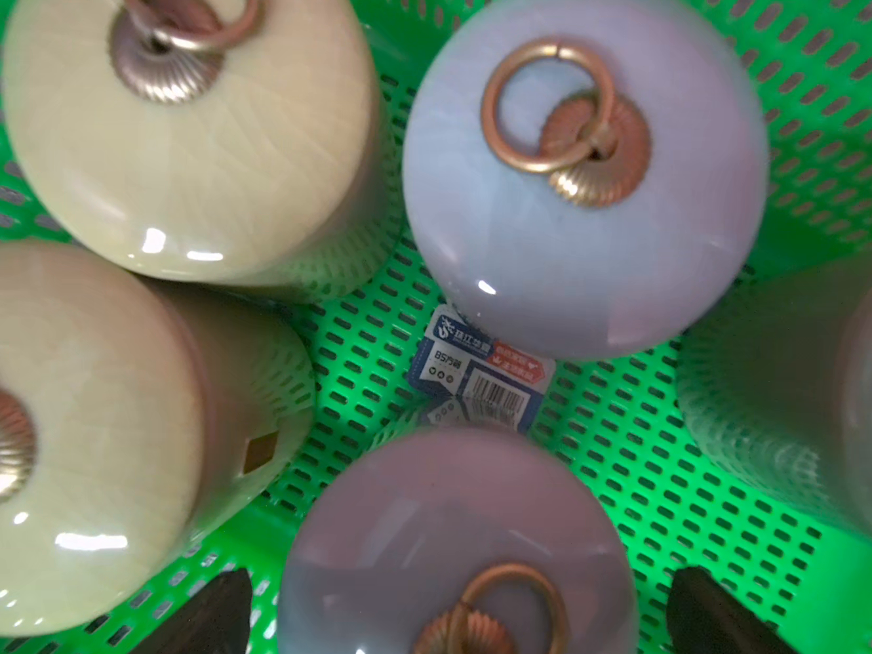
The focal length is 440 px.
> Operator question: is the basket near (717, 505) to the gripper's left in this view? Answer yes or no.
no
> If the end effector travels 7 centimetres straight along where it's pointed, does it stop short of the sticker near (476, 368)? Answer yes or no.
yes
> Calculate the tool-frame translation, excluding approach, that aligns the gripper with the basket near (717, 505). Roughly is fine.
11 centimetres right and 5 centimetres down
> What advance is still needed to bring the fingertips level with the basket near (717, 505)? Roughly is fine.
7 centimetres
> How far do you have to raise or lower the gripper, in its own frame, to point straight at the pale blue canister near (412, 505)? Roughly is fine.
2 centimetres up
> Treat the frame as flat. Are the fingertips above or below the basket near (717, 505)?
below
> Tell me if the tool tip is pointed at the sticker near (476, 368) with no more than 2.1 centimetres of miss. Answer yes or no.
yes
